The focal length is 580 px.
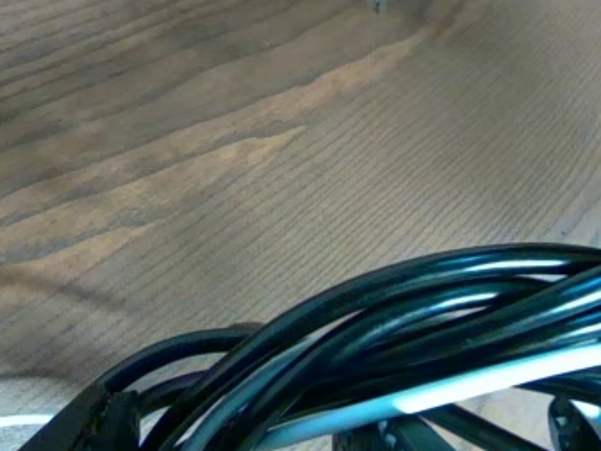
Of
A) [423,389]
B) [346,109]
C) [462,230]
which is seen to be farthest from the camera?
[462,230]

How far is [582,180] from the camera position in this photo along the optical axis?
0.460m

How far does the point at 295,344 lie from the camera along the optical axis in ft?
0.298

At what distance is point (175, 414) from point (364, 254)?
241 millimetres

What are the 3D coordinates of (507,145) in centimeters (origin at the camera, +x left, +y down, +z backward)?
(-14.2, -5.6, -41.7)

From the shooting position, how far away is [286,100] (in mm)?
317

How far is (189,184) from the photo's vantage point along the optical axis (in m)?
0.273

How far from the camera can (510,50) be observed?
446 mm

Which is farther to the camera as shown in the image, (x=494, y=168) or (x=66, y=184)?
(x=494, y=168)

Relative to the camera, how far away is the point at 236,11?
31.0 cm

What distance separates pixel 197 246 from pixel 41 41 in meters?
0.116

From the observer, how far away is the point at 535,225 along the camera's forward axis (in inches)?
16.36

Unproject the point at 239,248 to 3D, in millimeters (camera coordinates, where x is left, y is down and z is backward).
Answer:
(30, 11, -281)

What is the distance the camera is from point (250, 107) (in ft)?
0.992

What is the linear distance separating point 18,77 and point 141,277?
0.333 ft

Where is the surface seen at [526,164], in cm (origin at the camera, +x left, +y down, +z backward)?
(-15.8, -4.3, -42.6)

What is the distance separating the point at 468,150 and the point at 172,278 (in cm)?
22.7

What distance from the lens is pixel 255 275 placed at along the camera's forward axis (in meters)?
0.283

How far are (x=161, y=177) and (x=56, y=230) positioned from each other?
0.055m

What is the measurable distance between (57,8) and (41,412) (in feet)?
0.581

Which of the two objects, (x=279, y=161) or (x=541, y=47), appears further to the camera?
(x=541, y=47)

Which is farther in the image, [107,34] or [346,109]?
[346,109]

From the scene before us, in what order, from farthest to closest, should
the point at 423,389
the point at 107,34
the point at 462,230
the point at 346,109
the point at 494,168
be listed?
the point at 494,168
the point at 462,230
the point at 346,109
the point at 107,34
the point at 423,389
